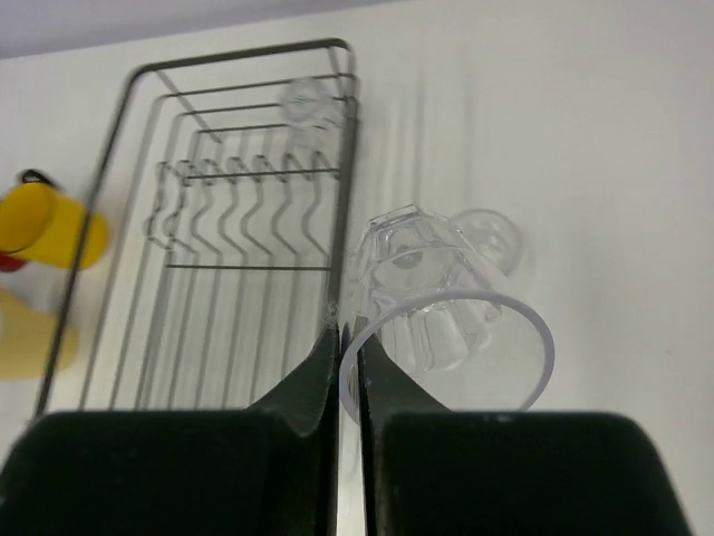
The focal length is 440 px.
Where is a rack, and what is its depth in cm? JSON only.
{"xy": [221, 276], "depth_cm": 48.0}
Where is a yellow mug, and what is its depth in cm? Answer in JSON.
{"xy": [28, 226], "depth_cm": 52.3}
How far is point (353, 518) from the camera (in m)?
0.377
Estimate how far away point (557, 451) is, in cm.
3.2
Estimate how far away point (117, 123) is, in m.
0.445
